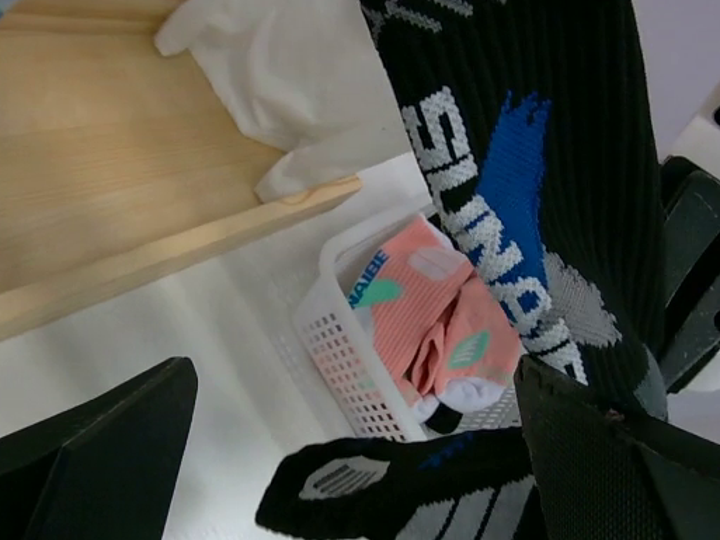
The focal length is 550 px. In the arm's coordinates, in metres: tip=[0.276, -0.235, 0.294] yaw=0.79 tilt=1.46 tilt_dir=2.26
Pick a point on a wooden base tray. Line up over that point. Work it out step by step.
Wooden base tray: at (72, 164)
Where the gripper would land: (64, 513)
Offset right in the picture ≈ -0.062 m
Offset up in the picture ≈ 0.244 m
Picture right, in the arm's axes = (cos(yaw), sin(yaw)) = (cos(0.79), sin(0.79)) = (0.704, 0.710)
Picture up, in the arm's axes = (-sin(yaw), cos(yaw)) = (-0.710, 0.704)
Move = offset right * picture right + offset up * picture up = -0.062 * (0.704, 0.710) + 0.244 * (-0.710, 0.704) = (-0.217, 0.128) m
New position = tip + move = (0.276, -0.235) + (-0.217, 0.128) = (0.059, -0.107) m
Distance to move = sqrt((-0.217)^2 + 0.128^2) = 0.252 m
Lined up before moving (within 0.02 m)? 0.252 >= 0.02, so no
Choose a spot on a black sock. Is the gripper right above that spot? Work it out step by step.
Black sock: at (514, 68)
Where the gripper would land: (64, 513)
Offset right in the picture ≈ -0.012 m (as if seen from straight overhead; perspective puts the point's pixel right of the landing spot)
Offset up in the picture ≈ 0.042 m
Picture right, in the arm's axes = (cos(yaw), sin(yaw)) = (cos(0.79), sin(0.79)) = (0.704, 0.710)
Picture up, in the arm's axes = (-sin(yaw), cos(yaw)) = (-0.710, 0.704)
Move = offset right * picture right + offset up * picture up = -0.012 * (0.704, 0.710) + 0.042 * (-0.710, 0.704) = (-0.038, 0.021) m
New position = tip + move = (0.276, -0.235) + (-0.038, 0.021) = (0.238, -0.214) m
Distance to move = sqrt((-0.038)^2 + 0.021^2) = 0.043 m
Lined up (within 0.02 m)? 0.043 >= 0.02, so no
